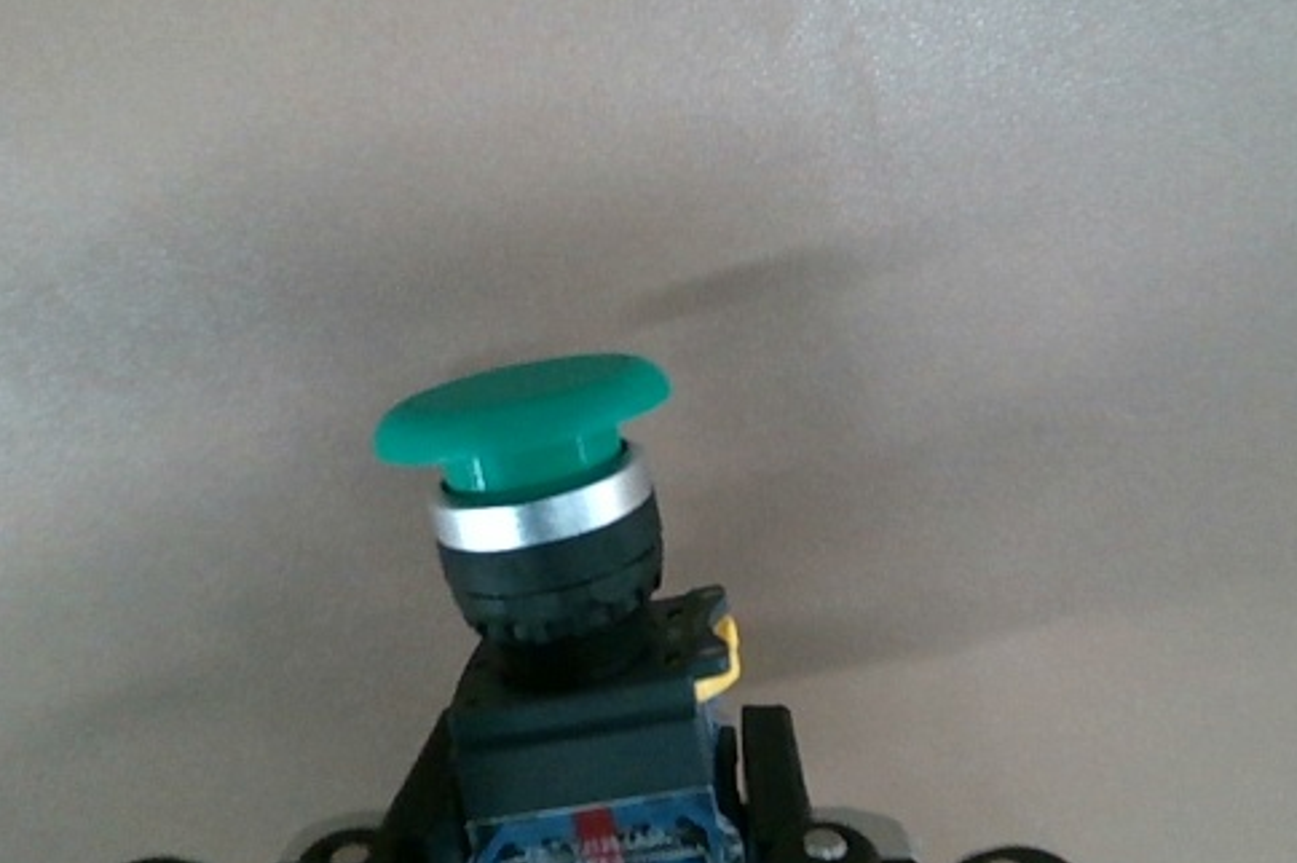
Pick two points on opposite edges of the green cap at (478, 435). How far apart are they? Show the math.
True size ≈ 3.7 cm
Opposite edges: (377, 450), (650, 411)
Apparent size = sqrt((650 - 377)^2 + (450 - 411)^2) = 276 px
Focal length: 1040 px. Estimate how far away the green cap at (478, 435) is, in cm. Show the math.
Distance from the camera = focal length * true size / apparent size = 1040 * 3.7 / 276 = 13.9 cm
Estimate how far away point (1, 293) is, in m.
0.183
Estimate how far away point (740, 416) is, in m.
0.185
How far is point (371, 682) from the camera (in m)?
0.199
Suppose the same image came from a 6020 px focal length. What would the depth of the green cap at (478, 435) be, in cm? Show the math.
Distance from the camera = focal length * true size / apparent size = 6020 * 3.7 / 276 = 80.7 cm
